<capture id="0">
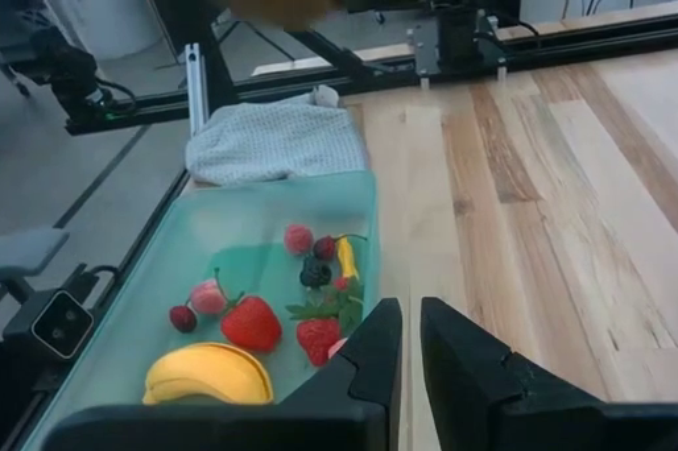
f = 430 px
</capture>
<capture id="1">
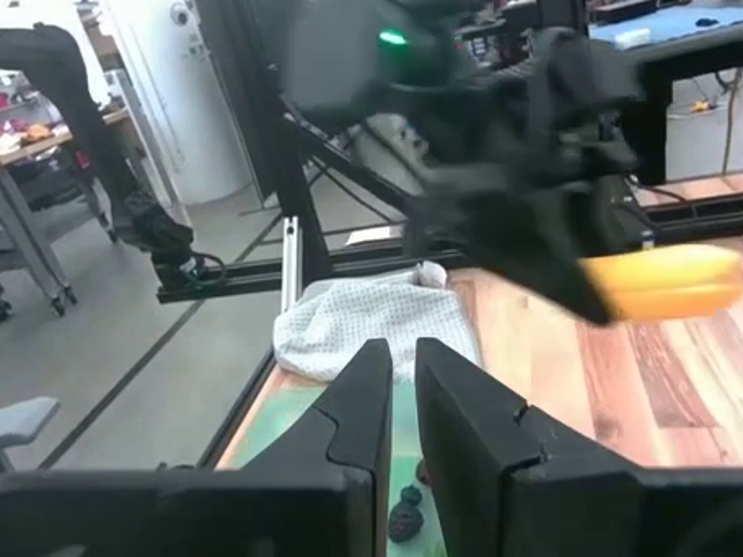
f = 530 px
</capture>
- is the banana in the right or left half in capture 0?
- left
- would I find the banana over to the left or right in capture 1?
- right
